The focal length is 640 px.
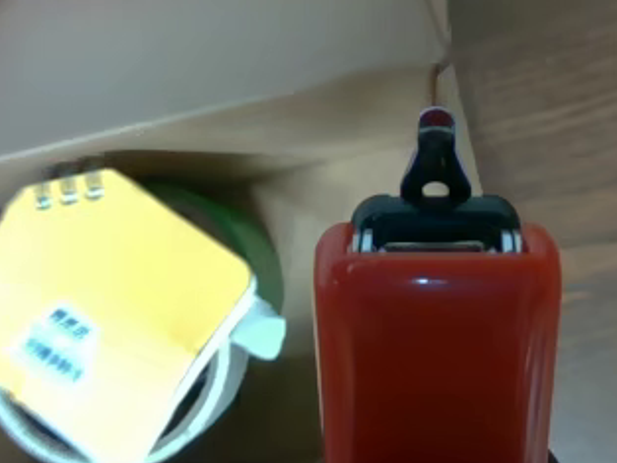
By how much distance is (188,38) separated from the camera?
244 mm

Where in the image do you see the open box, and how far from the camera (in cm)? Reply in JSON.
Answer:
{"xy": [184, 14], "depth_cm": 25.9}

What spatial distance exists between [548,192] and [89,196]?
191 mm

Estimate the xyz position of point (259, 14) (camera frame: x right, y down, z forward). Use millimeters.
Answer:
(-17, -78, 242)

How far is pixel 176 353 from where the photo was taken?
8.07 inches

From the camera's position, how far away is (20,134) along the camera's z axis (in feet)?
0.740

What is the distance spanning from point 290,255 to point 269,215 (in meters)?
0.021

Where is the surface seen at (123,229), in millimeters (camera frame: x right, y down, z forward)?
(-57, 0, 214)

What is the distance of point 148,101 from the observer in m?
0.220

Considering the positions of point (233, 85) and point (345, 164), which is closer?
point (233, 85)

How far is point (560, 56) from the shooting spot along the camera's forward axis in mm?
287

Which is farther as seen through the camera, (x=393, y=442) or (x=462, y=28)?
(x=462, y=28)

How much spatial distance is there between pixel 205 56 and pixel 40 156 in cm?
6.2

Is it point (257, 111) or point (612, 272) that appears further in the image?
point (612, 272)

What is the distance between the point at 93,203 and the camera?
8.51 inches

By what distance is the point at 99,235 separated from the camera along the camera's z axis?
214 millimetres

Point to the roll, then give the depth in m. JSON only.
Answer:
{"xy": [18, 424], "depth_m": 0.233}

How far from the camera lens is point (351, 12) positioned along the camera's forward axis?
0.226m

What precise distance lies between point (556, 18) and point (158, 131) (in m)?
0.190
